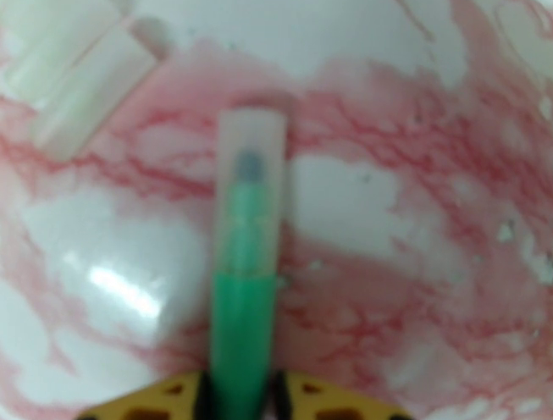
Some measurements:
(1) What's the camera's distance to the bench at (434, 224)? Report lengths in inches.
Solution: around 3 inches
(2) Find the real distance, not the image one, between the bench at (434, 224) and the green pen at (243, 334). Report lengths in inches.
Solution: around 2 inches
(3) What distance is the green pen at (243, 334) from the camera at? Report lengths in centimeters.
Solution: around 8 centimeters
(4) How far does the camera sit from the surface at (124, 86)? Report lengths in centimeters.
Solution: around 8 centimeters
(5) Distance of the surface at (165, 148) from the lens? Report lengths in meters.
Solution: around 0.08 meters
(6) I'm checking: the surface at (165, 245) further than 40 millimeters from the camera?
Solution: yes
